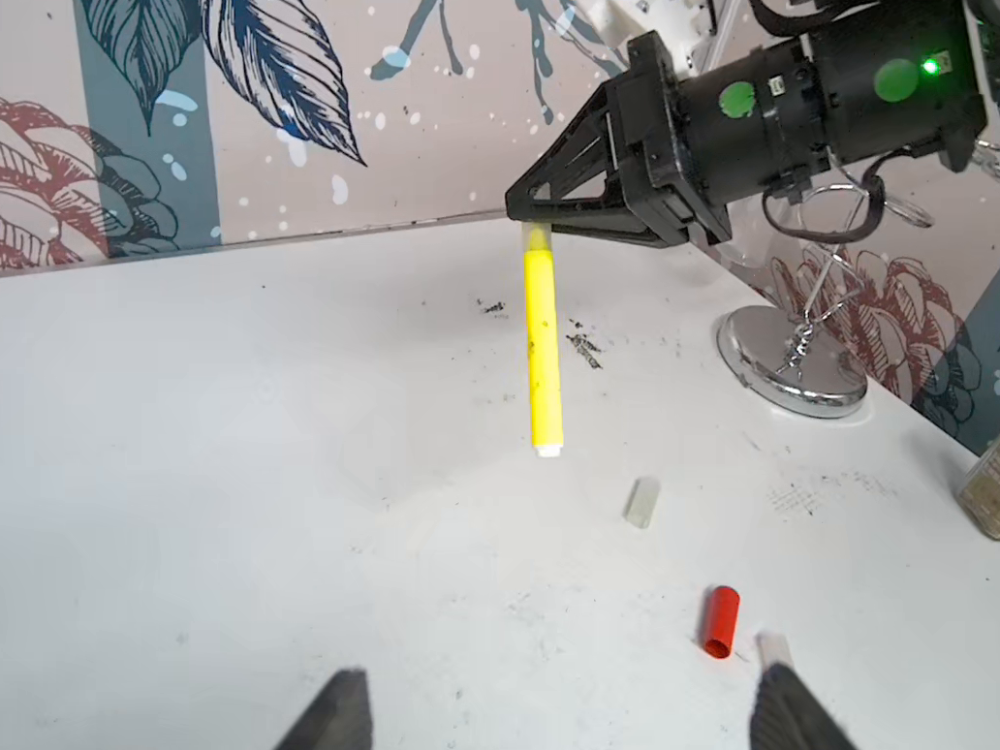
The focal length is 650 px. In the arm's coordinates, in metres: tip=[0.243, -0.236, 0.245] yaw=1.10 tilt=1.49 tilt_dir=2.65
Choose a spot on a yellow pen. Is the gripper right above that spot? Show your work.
Yellow pen: at (544, 346)
Going straight down, the gripper lands: below the image
Offset right in the image: about 0.017 m
Offset up in the image: about 0.224 m
Image right, in the arm's axes = (cos(yaw), sin(yaw)) = (cos(1.10), sin(1.10)) = (0.454, 0.891)
Image up, in the arm's axes = (-sin(yaw), cos(yaw)) = (-0.891, 0.454)
Move = offset right * image right + offset up * image up = 0.017 * (0.454, 0.891) + 0.224 * (-0.891, 0.454) = (-0.192, 0.117) m
Goal = tip + move = (0.243, -0.236) + (-0.192, 0.117) = (0.051, -0.119) m
Distance to move = sqrt((-0.192)^2 + 0.117^2) = 0.225 m
Lined up (within 0.02 m)? 0.225 >= 0.02, so no
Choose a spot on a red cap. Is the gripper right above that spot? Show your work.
Red cap: at (719, 621)
Going straight down, the gripper lands: below the image
Offset right in the image: about 0.155 m
Offset up in the image: about 0.187 m
Image right, in the arm's axes = (cos(yaw), sin(yaw)) = (cos(1.10), sin(1.10)) = (0.454, 0.891)
Image up, in the arm's axes = (-sin(yaw), cos(yaw)) = (-0.891, 0.454)
Move = offset right * image right + offset up * image up = 0.155 * (0.454, 0.891) + 0.187 * (-0.891, 0.454) = (-0.096, 0.223) m
Goal = tip + move = (0.243, -0.236) + (-0.096, 0.223) = (0.147, -0.013) m
Distance to move = sqrt((-0.096)^2 + 0.223^2) = 0.243 m
Lined up (within 0.02 m)? 0.243 >= 0.02, so no
